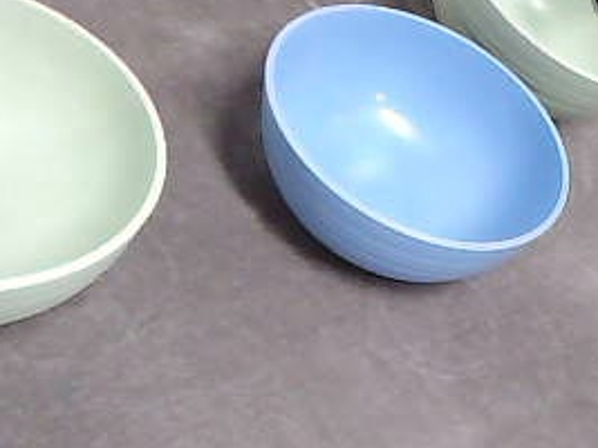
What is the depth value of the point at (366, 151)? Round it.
48 cm
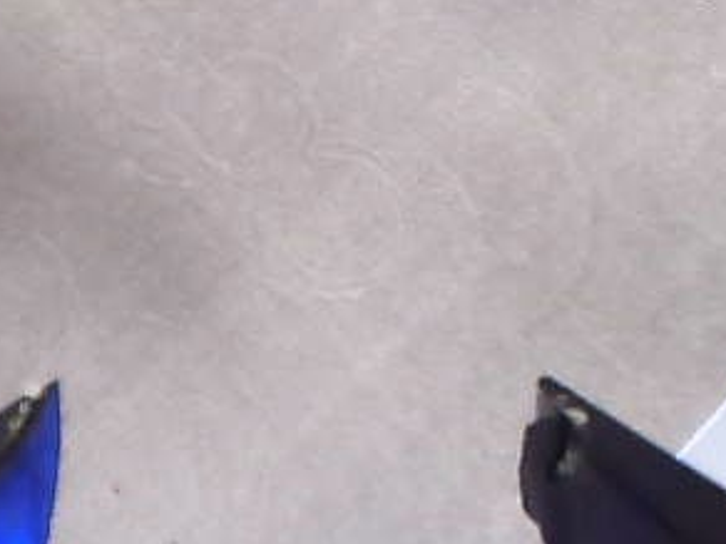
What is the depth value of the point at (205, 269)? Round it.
46 cm
